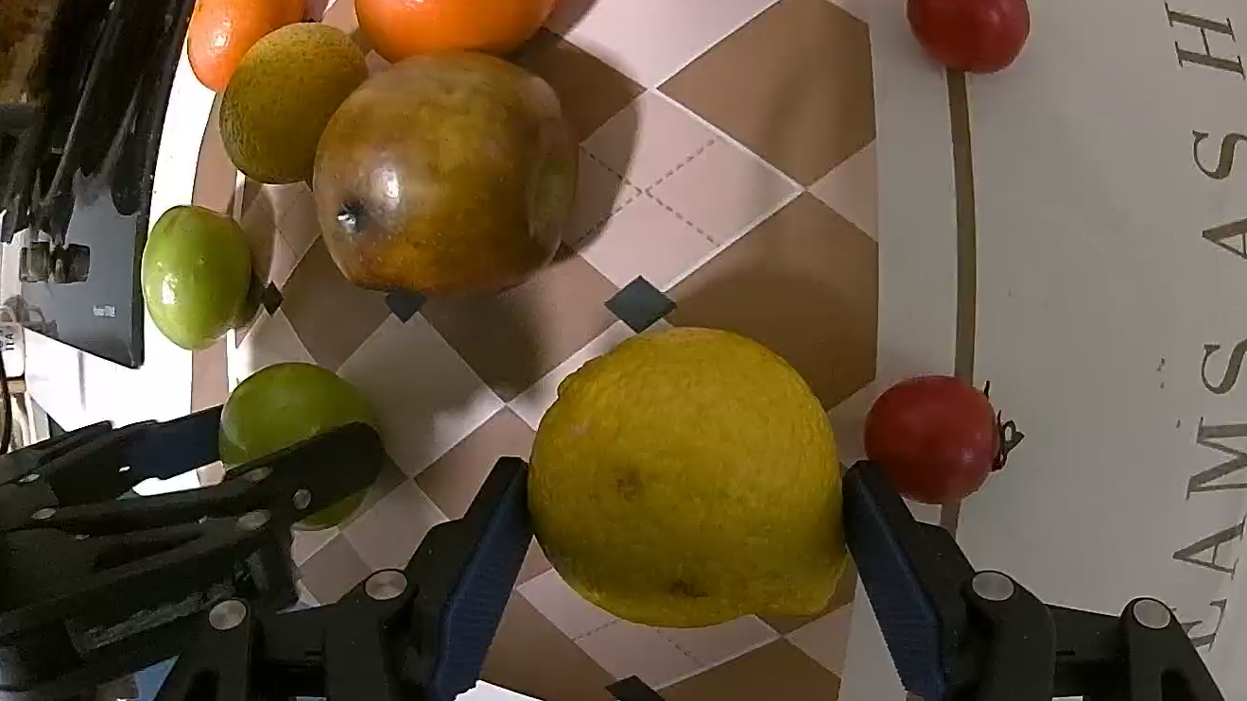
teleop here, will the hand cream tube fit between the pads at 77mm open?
Hand cream tube not visible

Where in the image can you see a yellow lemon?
(681, 481)

